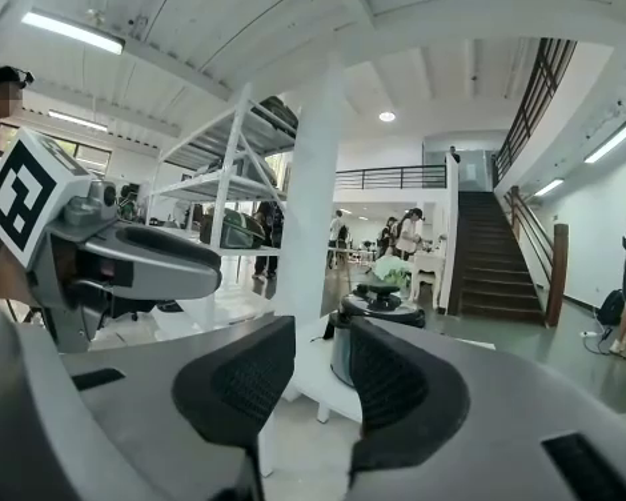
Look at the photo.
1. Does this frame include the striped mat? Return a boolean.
false
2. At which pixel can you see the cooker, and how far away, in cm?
<342, 352>, 52.6 cm
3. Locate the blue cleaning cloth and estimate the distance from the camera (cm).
I can't tell, because I don't see any blue cleaning cloth.
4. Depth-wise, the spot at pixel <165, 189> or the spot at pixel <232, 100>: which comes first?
the spot at pixel <165, 189>
